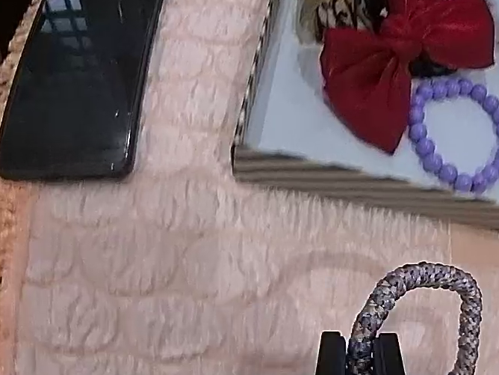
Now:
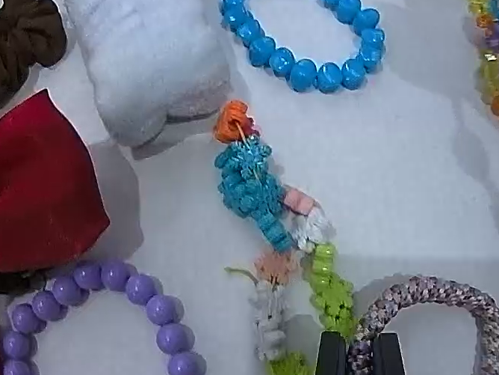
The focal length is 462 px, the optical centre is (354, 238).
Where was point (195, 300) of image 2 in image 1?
out of view
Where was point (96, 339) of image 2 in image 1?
[460, 117]
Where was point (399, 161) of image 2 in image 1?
out of view
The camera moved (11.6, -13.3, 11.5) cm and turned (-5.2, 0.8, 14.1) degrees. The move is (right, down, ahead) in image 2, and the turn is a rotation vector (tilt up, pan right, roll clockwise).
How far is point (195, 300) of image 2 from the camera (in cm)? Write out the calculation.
In image 1: out of view, so can't triangulate
Depth by eye ≈ 13.5 cm
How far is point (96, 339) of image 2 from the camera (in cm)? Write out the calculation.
In image 1: (460, 117)
Lens distortion: too large to triangulate
Depth by eye ≈ 12.5 cm
